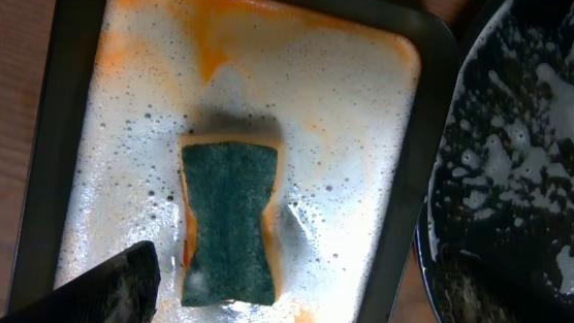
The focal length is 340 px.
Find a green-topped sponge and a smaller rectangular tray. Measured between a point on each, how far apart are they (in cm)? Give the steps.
Green-topped sponge: pixel (229, 221), depth ≈ 17.0 cm
Smaller rectangular tray: pixel (52, 162), depth ≈ 17.3 cm
Gap in the image plane ≈ 9.8 cm
Depth gap = 17.3 − 17.0 = 0.3 cm
Straight-line distance = √(gap in the image plane² + depth gap²) = √(9.8² + 0.3²) = 9.8 cm
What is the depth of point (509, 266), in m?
0.230
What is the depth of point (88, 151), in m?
0.175
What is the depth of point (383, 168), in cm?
19.7
